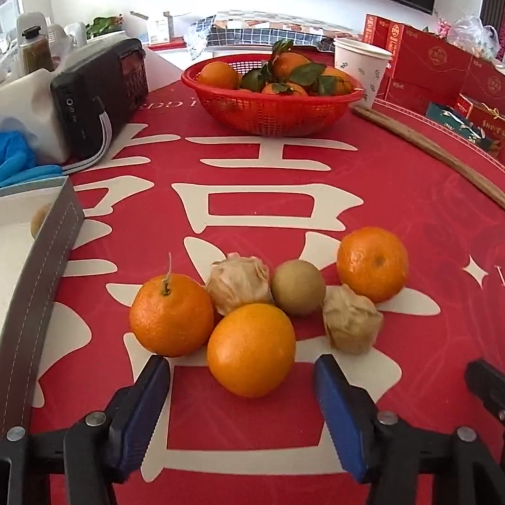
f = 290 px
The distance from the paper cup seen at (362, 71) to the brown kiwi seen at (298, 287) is 29 cm.
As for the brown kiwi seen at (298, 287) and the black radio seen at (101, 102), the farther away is the black radio.
